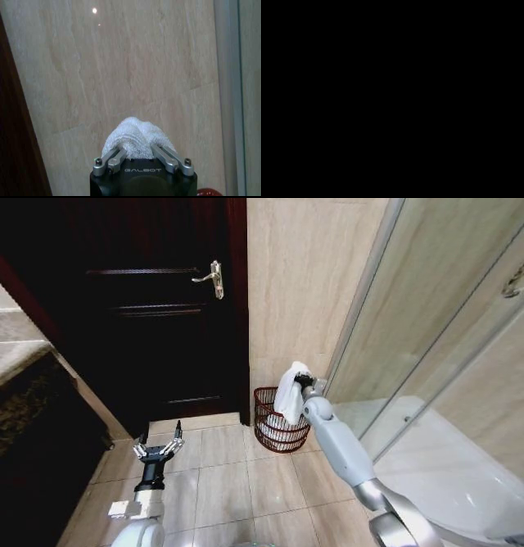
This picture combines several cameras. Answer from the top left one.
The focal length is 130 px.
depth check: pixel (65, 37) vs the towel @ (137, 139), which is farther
pixel (65, 37)
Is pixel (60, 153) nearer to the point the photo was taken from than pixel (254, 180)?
yes
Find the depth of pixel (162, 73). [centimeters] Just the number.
34.0
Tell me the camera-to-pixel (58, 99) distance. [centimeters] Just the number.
31.5
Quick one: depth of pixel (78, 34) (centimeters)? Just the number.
30.5
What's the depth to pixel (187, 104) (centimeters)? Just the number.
35.8
